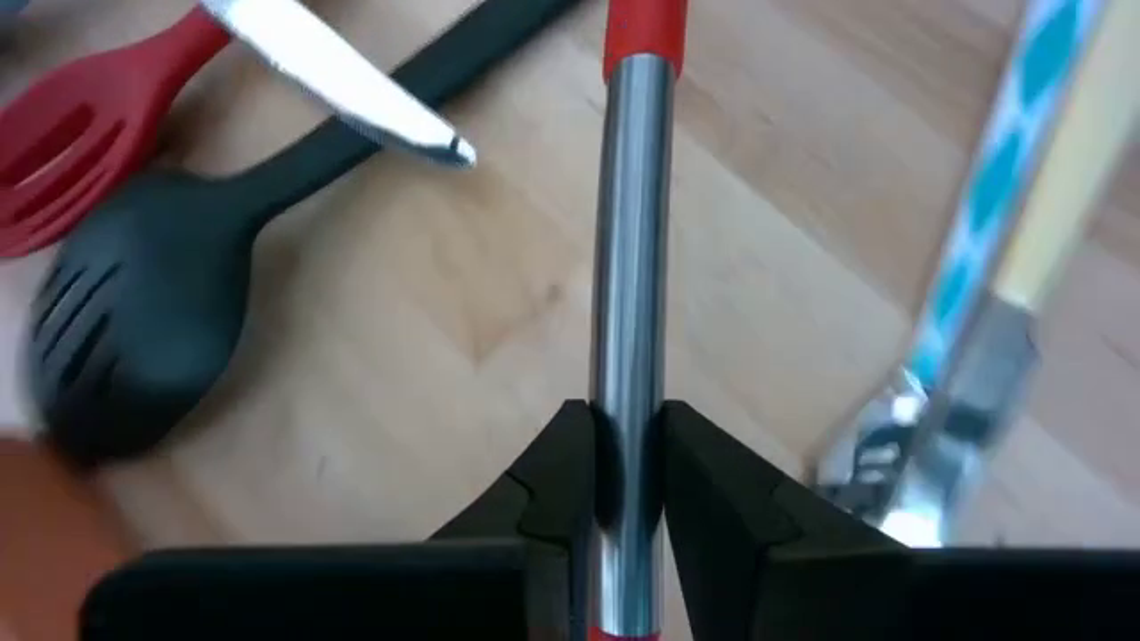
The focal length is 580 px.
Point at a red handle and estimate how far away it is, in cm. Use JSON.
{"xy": [642, 36], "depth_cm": 10.4}
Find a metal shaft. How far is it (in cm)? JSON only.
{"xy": [627, 267], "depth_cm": 9.9}
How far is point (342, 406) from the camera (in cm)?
17.1
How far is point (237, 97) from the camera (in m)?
0.190
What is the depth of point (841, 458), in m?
0.147
